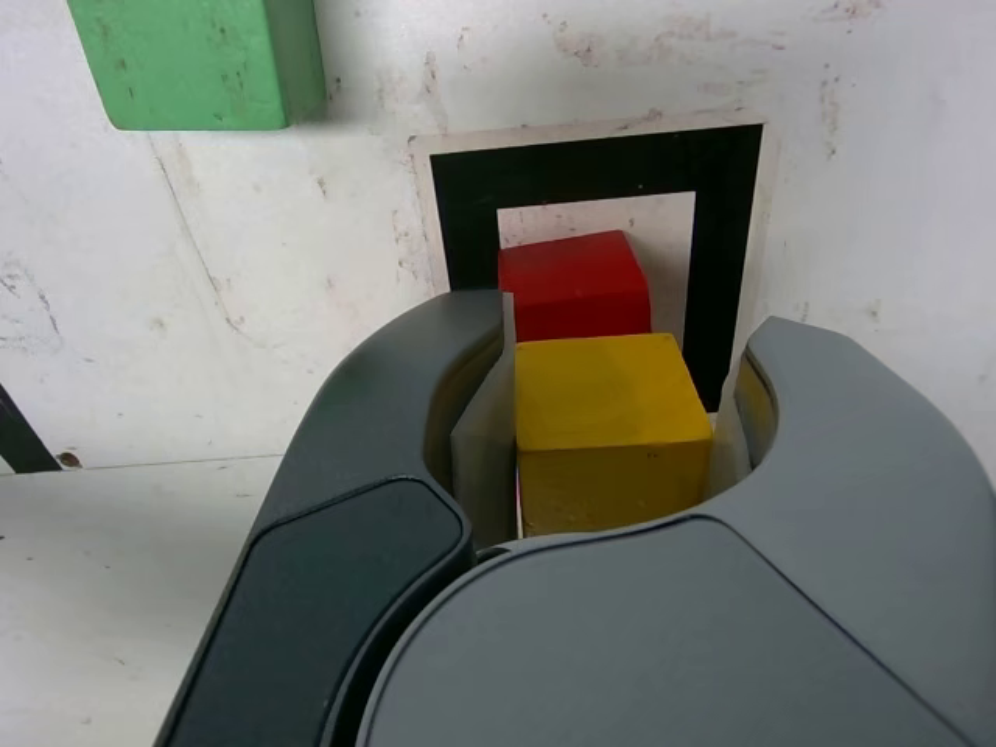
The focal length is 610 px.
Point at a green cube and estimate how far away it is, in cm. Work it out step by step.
Position in the image: (193, 61)
Opposite edges: (89, 65), (322, 65)
Span in pixels = 322 - 89 = 233 px
Actual span ~ 5.3 cm
Distance = focal length * actual span / span in pixels = 610 * 5.3 / 233 = 13.9 cm
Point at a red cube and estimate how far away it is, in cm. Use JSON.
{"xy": [571, 285], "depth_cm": 17.1}
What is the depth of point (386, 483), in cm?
7.5
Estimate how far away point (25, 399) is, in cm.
22.7
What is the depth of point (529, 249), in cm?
19.1
